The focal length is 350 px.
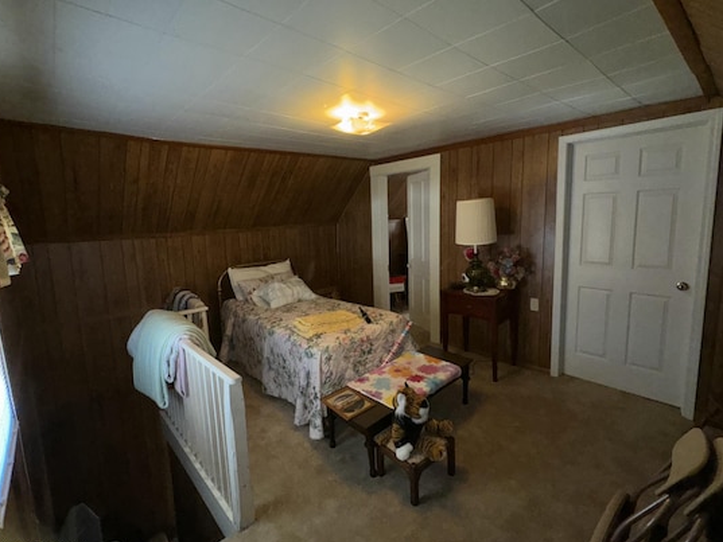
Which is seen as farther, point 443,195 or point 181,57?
point 443,195

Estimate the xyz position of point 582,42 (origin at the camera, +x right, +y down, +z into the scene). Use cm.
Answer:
(96, -100, 152)

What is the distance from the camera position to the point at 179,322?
2219mm

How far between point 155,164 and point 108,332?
1677mm

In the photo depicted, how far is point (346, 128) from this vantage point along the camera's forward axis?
2350 mm

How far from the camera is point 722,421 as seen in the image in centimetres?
244

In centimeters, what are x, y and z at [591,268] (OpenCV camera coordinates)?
(190, -3, 297)

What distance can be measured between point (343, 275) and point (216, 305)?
1.79m

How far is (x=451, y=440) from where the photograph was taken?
1.98m

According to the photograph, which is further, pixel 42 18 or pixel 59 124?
pixel 59 124

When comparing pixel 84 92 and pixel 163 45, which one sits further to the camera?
pixel 84 92

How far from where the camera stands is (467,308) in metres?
3.15

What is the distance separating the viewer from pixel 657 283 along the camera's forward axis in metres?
2.68

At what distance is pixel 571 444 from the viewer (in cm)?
231

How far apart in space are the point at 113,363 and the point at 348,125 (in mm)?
3127

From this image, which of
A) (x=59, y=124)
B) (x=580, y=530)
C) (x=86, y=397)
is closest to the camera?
(x=580, y=530)

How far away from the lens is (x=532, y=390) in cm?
296

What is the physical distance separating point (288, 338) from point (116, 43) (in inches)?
77.8

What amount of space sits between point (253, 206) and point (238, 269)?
2.37 feet

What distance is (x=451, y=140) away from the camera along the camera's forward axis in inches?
133

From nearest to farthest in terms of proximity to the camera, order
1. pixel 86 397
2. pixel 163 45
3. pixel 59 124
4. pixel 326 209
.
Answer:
pixel 163 45 < pixel 59 124 < pixel 86 397 < pixel 326 209

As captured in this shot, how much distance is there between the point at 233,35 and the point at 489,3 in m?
0.95

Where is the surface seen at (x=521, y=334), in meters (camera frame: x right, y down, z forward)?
(1.50, 0.59, 3.36)
